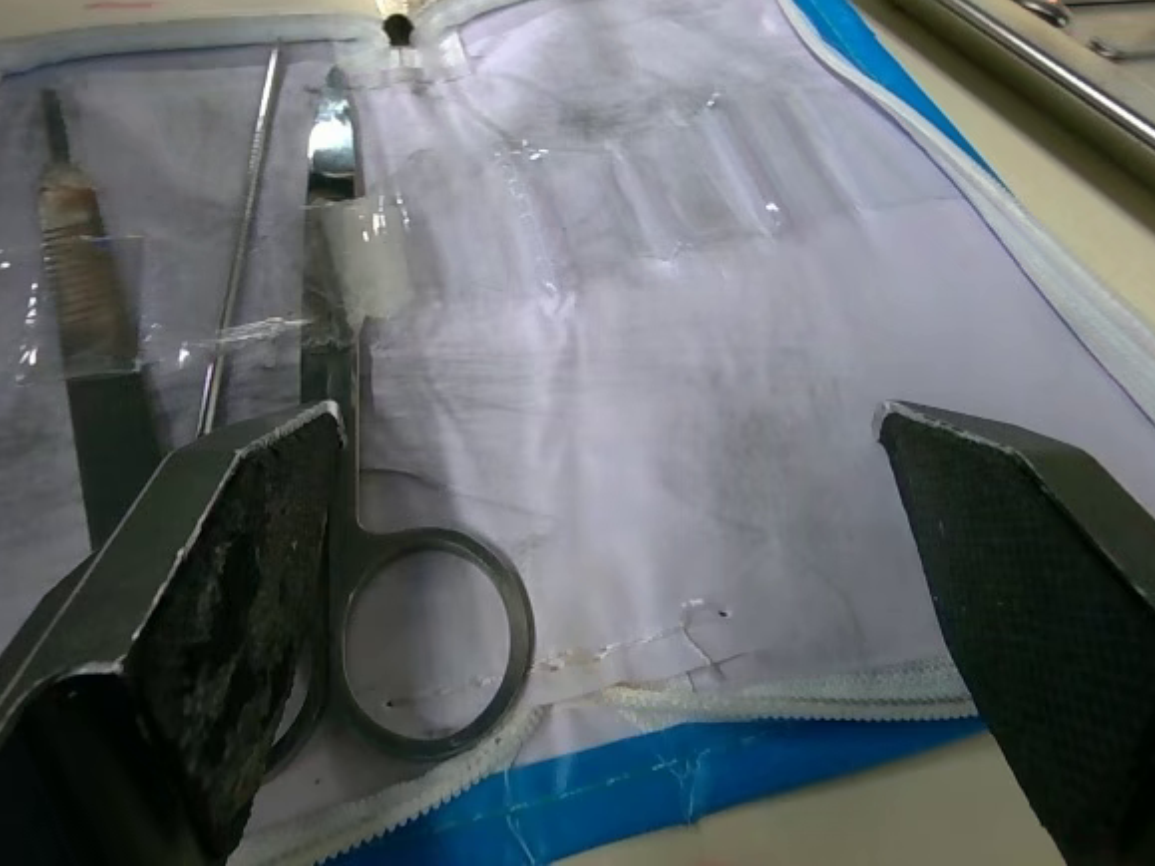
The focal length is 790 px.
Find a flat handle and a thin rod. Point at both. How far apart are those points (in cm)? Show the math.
Flat handle: at (86, 310), depth ≈ 11.6 cm
Thin rod: at (240, 248), depth ≈ 12.4 cm
Gap across the image ≈ 2.3 cm
Depth gap = 12.4 - 11.6 = 0.8 cm
Distance = √(gap across the image² + depth gap²) = √(2.3² + 0.8²) = 2.4 cm
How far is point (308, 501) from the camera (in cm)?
8.9
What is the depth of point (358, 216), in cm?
12.6
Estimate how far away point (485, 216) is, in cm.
12.6
